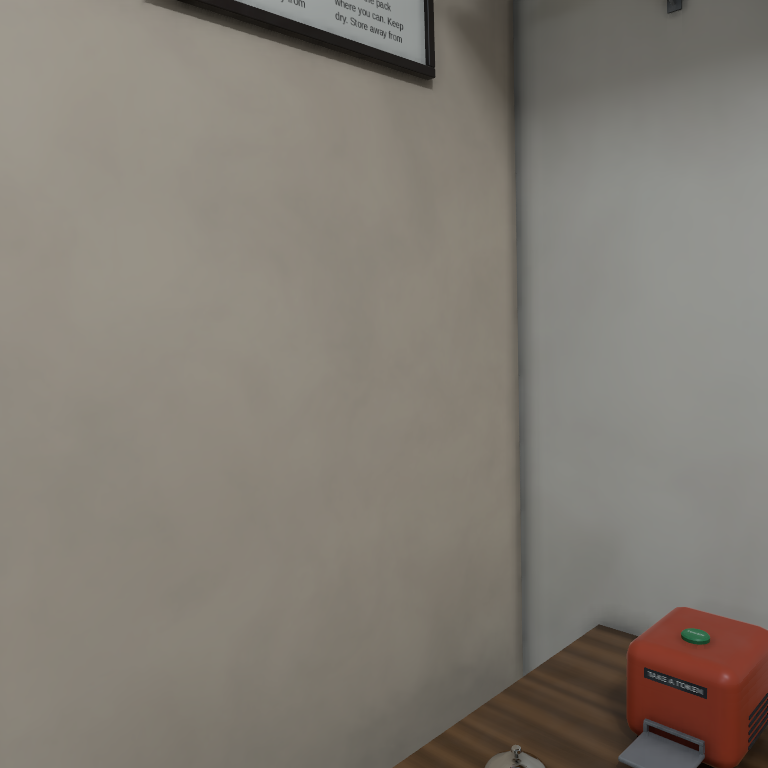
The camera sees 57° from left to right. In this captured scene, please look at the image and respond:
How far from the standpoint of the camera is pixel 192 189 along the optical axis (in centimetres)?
77.3

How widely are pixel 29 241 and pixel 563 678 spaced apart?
88.2 cm

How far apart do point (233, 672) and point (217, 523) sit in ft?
0.61

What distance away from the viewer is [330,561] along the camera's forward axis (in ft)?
3.10

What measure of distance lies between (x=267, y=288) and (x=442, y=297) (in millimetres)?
328

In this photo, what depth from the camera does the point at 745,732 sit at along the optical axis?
2.584 feet

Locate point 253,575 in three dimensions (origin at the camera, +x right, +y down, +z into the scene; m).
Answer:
(-0.158, 0.232, 0.855)

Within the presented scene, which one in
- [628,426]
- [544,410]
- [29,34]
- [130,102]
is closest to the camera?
[29,34]

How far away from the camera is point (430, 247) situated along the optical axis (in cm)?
105.9

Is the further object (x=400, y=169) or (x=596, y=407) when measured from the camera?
(x=596, y=407)

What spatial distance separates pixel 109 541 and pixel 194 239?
33.3 cm

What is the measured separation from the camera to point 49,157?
2.183 feet

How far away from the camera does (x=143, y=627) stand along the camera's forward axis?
75.6cm

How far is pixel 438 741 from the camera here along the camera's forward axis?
87.4 cm

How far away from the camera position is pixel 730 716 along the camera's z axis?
2.523 ft

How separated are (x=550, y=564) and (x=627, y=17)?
88.3cm

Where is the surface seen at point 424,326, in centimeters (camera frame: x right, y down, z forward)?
(6.1, -8.6, 105.7)

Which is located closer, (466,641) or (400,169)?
(400,169)

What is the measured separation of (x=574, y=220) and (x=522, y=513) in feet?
1.69

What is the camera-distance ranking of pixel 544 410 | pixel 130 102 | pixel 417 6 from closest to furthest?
pixel 130 102
pixel 417 6
pixel 544 410

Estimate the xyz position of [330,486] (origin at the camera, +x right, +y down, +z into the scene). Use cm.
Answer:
(-7.1, 13.6, 93.8)

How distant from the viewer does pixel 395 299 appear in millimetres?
1010

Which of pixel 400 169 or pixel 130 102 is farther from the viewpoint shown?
pixel 400 169
